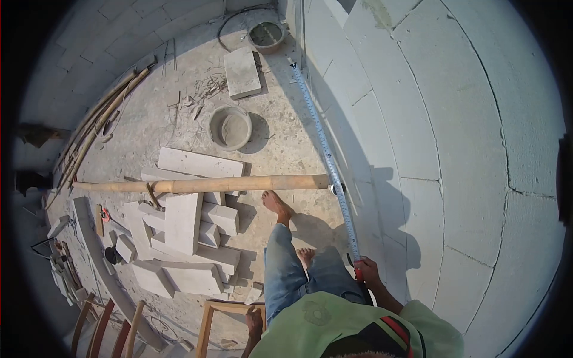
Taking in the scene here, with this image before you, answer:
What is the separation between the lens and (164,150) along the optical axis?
962 millimetres

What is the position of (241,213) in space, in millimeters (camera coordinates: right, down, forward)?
(-323, 219, 1118)

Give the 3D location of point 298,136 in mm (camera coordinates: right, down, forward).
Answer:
(36, -270, 1128)

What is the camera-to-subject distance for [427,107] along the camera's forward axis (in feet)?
1.06

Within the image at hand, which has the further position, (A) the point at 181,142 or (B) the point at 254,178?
(A) the point at 181,142

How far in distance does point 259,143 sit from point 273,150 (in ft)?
0.33

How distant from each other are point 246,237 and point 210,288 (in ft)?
1.38

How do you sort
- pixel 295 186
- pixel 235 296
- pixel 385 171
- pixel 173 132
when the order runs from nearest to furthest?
pixel 385 171, pixel 295 186, pixel 173 132, pixel 235 296

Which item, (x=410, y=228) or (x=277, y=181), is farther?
(x=277, y=181)

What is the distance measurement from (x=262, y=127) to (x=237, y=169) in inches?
12.10

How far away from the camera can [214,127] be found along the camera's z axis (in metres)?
0.95

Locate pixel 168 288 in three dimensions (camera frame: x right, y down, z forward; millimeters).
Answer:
(-755, 662, 767)

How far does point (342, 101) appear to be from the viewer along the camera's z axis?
0.79m

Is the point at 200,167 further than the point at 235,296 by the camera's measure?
No

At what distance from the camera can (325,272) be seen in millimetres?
588

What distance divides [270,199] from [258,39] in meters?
1.07

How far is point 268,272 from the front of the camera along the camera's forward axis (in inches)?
23.43

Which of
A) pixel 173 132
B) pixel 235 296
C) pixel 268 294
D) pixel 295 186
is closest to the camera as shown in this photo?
pixel 268 294

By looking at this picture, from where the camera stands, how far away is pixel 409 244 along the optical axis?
1.823 ft

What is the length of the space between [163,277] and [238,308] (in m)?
0.64

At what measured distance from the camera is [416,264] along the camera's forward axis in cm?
51.0

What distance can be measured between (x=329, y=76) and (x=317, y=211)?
81.9 centimetres

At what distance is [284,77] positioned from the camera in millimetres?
1089
